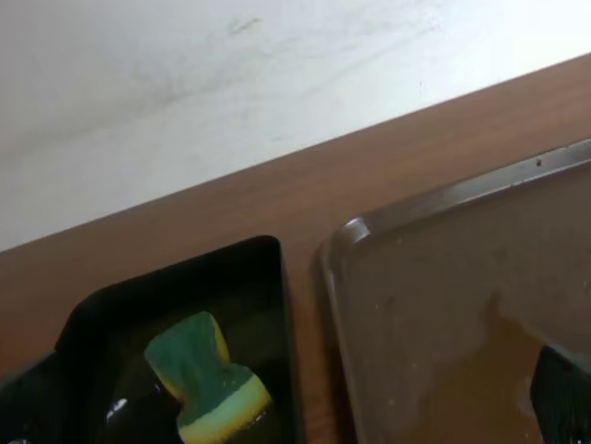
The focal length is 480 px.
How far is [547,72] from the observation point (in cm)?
56.7

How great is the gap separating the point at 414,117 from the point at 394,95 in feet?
0.13

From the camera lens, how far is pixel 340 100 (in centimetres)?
59.7

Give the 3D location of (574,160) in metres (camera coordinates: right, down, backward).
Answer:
(0.237, -0.052, -0.395)

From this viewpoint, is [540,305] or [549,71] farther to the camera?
[549,71]

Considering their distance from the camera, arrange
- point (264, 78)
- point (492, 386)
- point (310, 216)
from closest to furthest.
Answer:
point (492, 386) < point (310, 216) < point (264, 78)

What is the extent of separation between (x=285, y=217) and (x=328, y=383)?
0.22 meters

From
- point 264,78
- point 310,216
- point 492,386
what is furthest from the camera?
point 264,78

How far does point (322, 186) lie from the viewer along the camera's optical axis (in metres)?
0.52

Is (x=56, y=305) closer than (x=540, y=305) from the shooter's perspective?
No

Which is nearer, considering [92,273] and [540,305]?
[540,305]

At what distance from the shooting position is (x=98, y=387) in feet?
1.21

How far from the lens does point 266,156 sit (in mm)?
634

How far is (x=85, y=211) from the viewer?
2.221 ft

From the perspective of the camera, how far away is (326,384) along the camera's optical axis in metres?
0.30

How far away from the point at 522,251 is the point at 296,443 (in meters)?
0.20

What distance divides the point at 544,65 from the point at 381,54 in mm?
208

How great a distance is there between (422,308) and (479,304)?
0.04 metres

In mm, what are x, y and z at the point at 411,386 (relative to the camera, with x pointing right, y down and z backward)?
(68, 95, -277)

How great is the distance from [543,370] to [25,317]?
543 mm

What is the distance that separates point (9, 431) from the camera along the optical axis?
8.0 cm

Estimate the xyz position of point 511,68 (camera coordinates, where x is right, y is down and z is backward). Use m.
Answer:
(0.269, -0.192, -0.578)

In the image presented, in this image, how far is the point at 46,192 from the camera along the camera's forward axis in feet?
2.17
